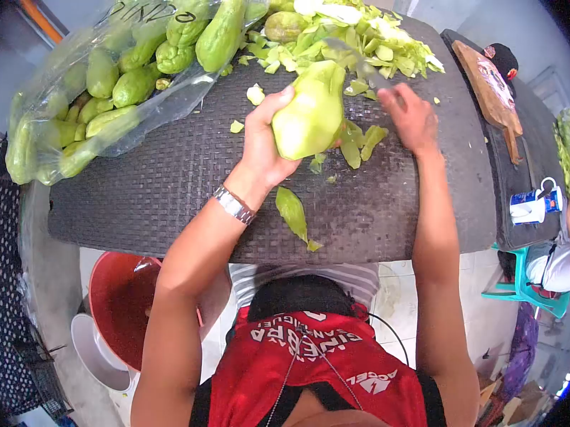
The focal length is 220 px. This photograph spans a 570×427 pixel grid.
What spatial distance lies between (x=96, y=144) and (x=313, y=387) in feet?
1.714

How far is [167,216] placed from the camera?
0.349 meters

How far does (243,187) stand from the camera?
280mm

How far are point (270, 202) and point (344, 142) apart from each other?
16.7 centimetres

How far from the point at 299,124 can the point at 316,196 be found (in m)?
0.153

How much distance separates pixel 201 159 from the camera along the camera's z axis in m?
0.367

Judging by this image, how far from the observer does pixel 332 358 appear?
230 mm

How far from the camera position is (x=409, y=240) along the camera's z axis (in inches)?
13.81

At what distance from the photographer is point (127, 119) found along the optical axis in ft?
1.040

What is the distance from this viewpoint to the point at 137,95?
319 millimetres

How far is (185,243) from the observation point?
0.918ft

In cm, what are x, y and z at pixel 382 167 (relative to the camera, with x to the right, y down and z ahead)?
(17.8, -8.2, 36.7)

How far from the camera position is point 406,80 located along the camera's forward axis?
1.239ft

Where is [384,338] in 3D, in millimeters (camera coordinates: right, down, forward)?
(540, 669, 957)

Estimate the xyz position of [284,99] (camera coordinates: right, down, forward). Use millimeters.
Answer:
(0, -126, 220)
